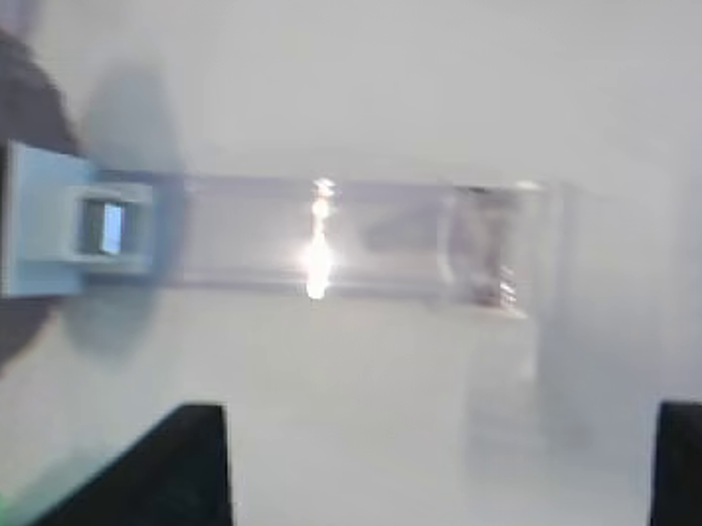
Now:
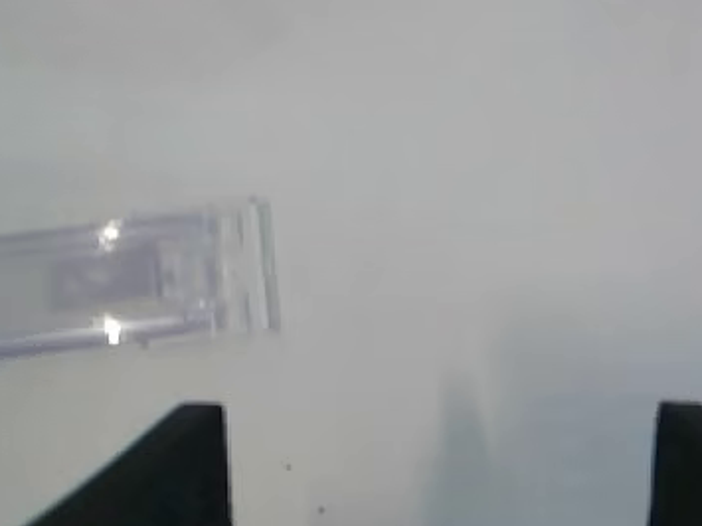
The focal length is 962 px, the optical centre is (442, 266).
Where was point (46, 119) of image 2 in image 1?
[329, 495]
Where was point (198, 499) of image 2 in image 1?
on the gripper
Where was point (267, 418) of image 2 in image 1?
out of view
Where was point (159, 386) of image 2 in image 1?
out of view
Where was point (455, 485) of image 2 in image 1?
out of view
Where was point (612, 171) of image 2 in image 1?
out of view
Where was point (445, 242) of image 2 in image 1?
out of view
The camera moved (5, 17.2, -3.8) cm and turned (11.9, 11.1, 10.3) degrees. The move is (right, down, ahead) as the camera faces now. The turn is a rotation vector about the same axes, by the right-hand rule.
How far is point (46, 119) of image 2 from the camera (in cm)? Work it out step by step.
Same point in image 1: (329, 495)
Lens distortion: small
Corrected for the turn = (329, 495) rotated by (-11.9, -11.1, -10.3) degrees = (185, 772)
Parallax in y = 772 - 119 = 653 px
Pixels from centre = 772 - 266 = 506 px
Depth = (focal length * move down - pixels from centre * move ahead) / parallax = (962 * 17.2 - 506 * (-3.8)) / 653 = (16546.4 - (-1922.8)) / 653 = 18469.2 / 653 = 28.3 cm
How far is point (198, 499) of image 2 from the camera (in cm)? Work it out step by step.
Same point in image 1: it moves with the camera, so can't triangulate
Depth by eye ~ 10.7 cm
